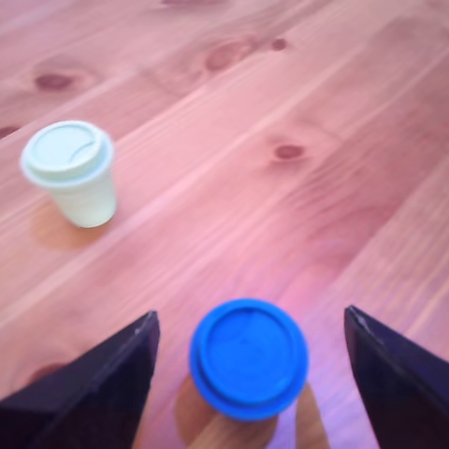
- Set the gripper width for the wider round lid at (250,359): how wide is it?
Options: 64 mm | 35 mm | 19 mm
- 35 mm
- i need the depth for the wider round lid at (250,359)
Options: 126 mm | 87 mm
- 126 mm
